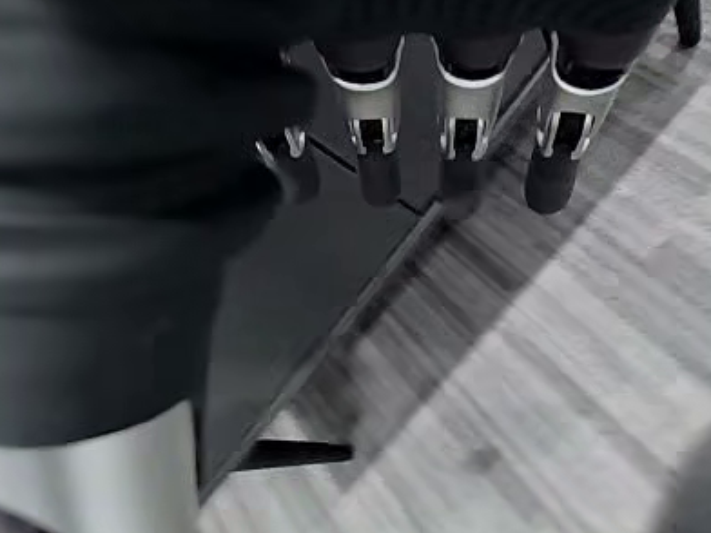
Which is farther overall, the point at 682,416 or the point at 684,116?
the point at 684,116

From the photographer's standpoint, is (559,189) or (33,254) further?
(559,189)

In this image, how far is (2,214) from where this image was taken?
6.0 cm

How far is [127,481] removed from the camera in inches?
2.82

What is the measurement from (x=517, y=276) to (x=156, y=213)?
26.61 inches

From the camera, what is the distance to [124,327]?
2.63 inches

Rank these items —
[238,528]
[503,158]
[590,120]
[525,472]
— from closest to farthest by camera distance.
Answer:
[590,120], [525,472], [503,158], [238,528]

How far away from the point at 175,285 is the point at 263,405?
465 millimetres

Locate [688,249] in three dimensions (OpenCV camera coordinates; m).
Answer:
(0.355, -0.020, 0.586)

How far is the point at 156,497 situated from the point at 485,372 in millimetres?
649

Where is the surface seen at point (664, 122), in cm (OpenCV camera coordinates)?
(35.5, -16.5, 65.0)

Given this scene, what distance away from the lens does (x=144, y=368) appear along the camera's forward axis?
0.07m

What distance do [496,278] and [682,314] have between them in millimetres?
226

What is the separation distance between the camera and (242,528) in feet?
2.83

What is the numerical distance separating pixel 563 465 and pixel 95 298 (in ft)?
2.06

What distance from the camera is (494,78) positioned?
0.14 metres

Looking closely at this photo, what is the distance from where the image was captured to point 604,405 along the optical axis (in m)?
0.59

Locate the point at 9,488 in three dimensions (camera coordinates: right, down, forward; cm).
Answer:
(-4.0, 2.6, 7.0)

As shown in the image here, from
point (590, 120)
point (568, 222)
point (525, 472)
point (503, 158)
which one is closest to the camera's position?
point (590, 120)

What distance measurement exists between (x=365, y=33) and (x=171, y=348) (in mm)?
49

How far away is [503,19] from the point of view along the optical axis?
3.25 inches

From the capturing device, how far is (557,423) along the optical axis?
0.61m

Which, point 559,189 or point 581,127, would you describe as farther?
point 559,189
